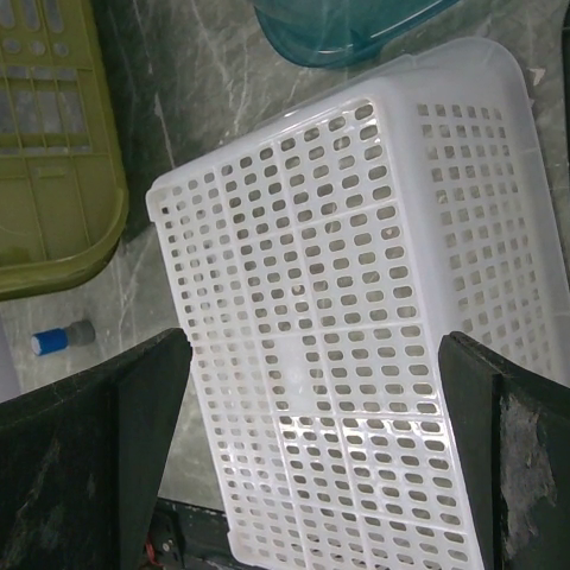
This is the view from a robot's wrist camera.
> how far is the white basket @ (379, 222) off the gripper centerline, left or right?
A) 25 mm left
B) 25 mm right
B
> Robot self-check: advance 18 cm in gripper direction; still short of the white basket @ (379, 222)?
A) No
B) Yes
A
